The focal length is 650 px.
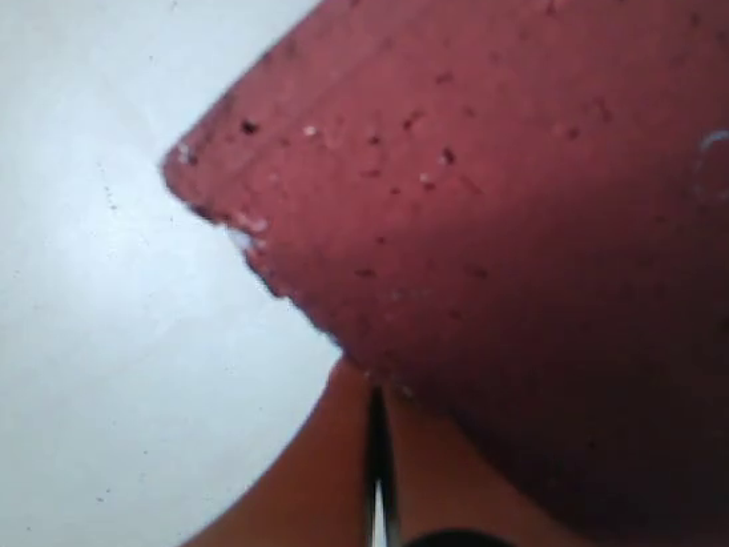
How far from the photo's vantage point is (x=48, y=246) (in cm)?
18.9

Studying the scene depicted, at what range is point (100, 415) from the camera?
20.8cm

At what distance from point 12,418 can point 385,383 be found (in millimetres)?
162

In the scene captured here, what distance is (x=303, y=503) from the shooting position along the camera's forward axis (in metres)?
0.073

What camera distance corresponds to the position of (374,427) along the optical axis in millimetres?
95

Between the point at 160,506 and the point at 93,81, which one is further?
the point at 160,506

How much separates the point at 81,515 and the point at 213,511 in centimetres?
4.6

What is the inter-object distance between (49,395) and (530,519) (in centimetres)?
18.0

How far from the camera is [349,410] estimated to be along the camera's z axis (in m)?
0.094

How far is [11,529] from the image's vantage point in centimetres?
23.2

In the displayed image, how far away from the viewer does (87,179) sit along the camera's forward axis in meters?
0.180

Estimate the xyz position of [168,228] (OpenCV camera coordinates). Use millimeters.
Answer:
(-54, -13, 182)

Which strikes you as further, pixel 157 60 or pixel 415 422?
pixel 157 60

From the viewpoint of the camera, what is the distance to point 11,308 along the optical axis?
198 mm

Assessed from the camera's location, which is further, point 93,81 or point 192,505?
point 192,505

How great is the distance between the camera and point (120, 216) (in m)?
0.182

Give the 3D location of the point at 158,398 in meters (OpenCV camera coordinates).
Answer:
(-0.062, 0.038, 0.203)

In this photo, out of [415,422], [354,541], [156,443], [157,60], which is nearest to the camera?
[354,541]

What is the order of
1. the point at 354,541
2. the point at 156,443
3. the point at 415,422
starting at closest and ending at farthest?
the point at 354,541 < the point at 415,422 < the point at 156,443

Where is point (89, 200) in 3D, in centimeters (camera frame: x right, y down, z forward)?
(-7.6, -2.0, 18.2)

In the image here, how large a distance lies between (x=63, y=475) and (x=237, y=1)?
0.160 metres

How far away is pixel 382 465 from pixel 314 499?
0.029 meters
